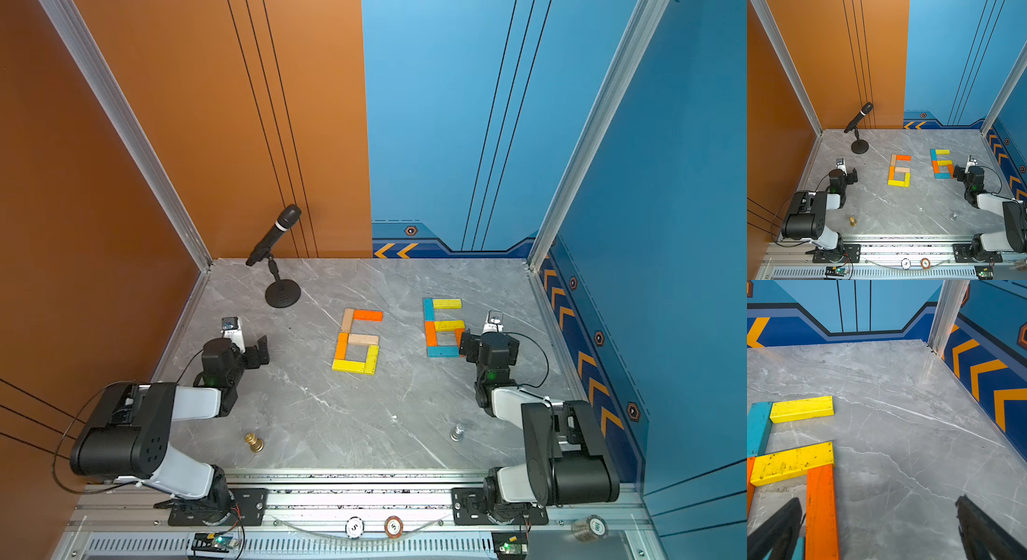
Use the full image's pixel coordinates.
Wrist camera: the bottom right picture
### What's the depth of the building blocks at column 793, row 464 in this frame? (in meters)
around 0.186 m

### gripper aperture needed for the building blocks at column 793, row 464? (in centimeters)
around 3.3 cm

